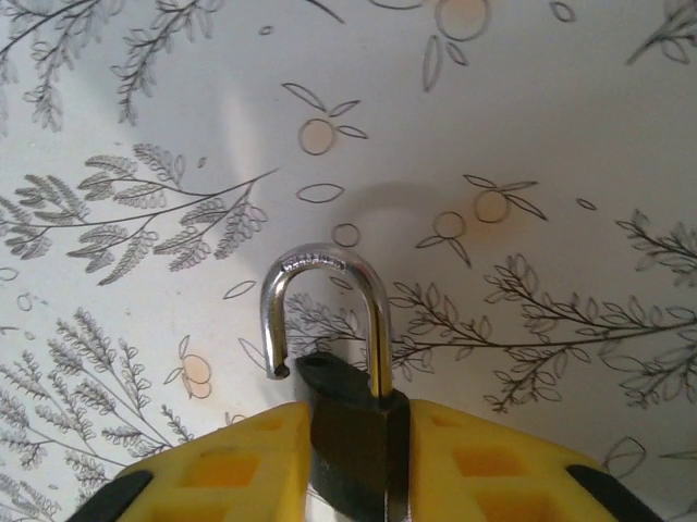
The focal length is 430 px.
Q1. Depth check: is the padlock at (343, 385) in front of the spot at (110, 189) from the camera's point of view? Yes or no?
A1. yes

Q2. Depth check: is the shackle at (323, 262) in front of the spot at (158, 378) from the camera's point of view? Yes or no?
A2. yes

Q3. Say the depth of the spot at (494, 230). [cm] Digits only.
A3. 8.6

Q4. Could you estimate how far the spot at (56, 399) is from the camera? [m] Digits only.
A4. 0.144

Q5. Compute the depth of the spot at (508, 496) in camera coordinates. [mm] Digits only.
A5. 58

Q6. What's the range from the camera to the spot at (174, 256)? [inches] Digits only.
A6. 4.5

